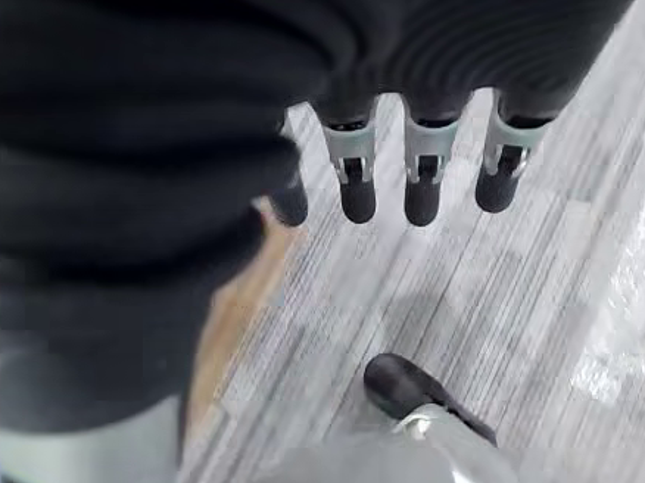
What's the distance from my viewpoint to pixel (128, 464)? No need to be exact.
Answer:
Roughly 3 in
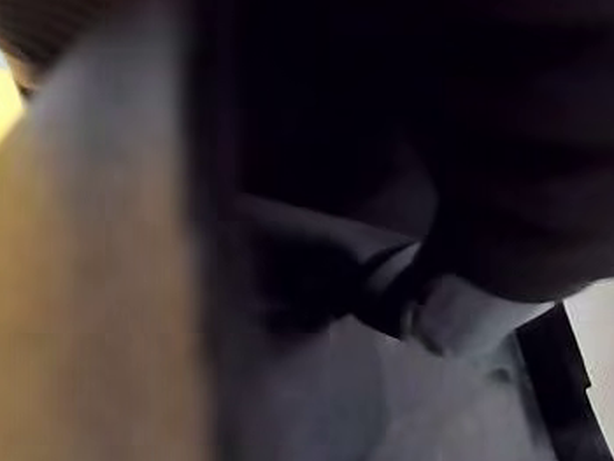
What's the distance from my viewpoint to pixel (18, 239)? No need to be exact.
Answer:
Roughly 2 in
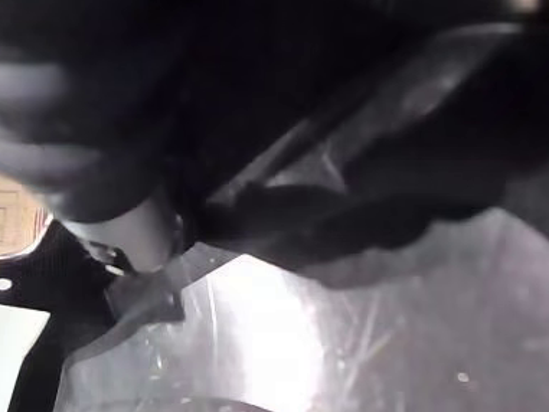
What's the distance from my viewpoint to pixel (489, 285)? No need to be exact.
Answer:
Roughly 4 in
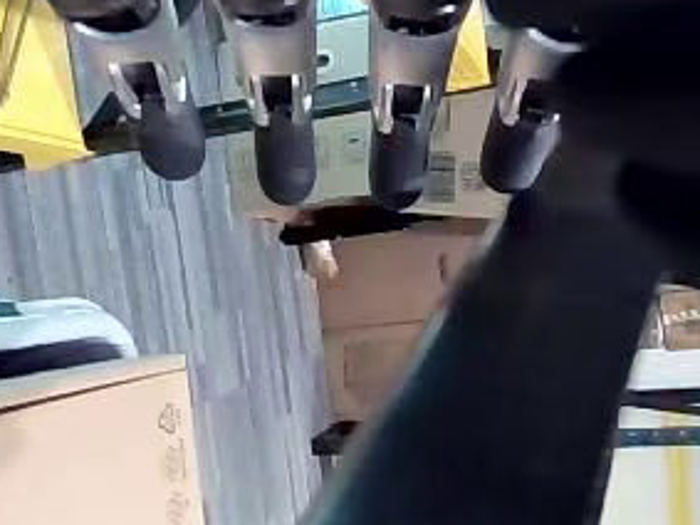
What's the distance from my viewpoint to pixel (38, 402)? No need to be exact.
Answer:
Roughly 16 in
